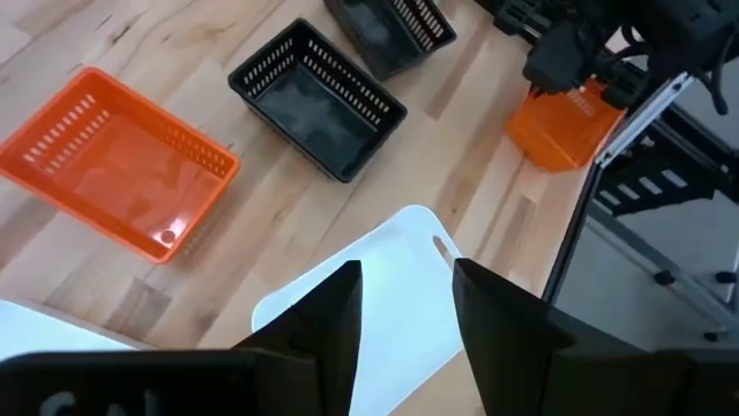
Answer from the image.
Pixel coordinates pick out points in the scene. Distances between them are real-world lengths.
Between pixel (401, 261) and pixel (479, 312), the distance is 0.35 m.
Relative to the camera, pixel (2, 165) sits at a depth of 0.29 m.
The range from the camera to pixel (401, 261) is 0.43 m.
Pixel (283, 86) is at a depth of 0.43 m.
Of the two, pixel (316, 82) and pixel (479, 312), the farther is pixel (316, 82).
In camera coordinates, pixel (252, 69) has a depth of 0.38 m.
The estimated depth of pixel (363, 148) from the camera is 0.44 m.
